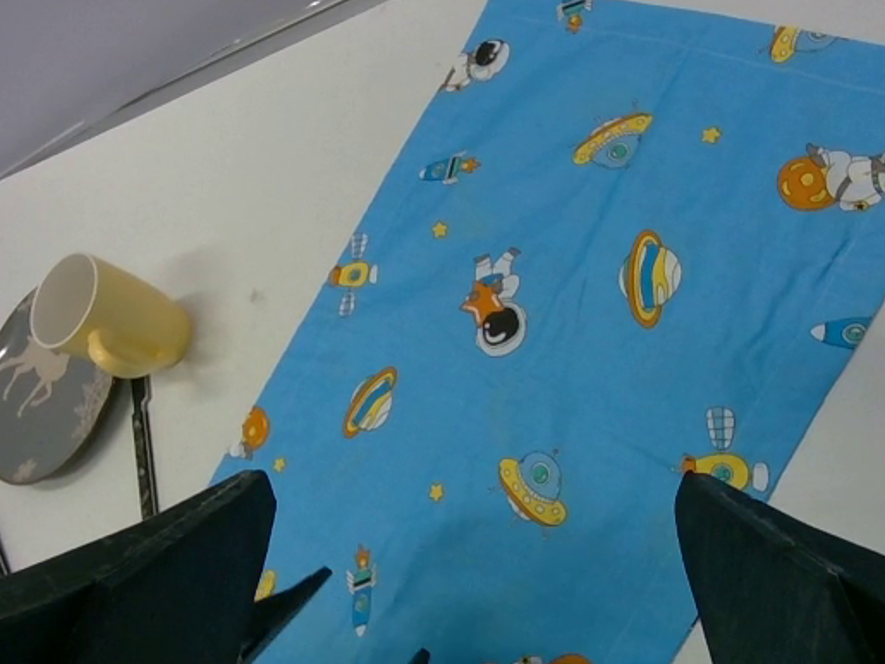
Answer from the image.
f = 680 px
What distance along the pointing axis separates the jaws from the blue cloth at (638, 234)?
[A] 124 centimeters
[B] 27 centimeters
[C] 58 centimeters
B
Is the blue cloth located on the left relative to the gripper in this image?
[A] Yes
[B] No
B
